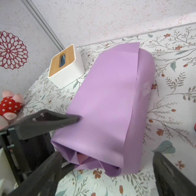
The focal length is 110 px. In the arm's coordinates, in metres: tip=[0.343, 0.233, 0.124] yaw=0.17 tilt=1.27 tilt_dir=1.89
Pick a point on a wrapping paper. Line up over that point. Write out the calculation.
Wrapping paper: pixel (104, 101)
Going straight down, the gripper lands at: (126, 171)
Error right in the picture ≈ -0.020 m
Error up in the picture ≈ 0.091 m
Picture right, in the arm's axes = (cos(yaw), sin(yaw)) = (cos(0.17), sin(0.17)) = (0.986, 0.169)
Picture up, in the arm's axes = (-sin(yaw), cos(yaw)) = (-0.169, 0.986)
Move = error right × picture right + error up × picture up = -0.020 × (0.986, 0.169) + 0.091 × (-0.169, 0.986) = (-0.035, 0.086) m
Goal = tip + move = (0.343, 0.233) + (-0.035, 0.086) = (0.308, 0.319) m
Length of the move = √((-0.035)² + 0.086²) = 0.093 m
Lined up before moving (within 0.02 m)? 0.093 ≥ 0.02, so no
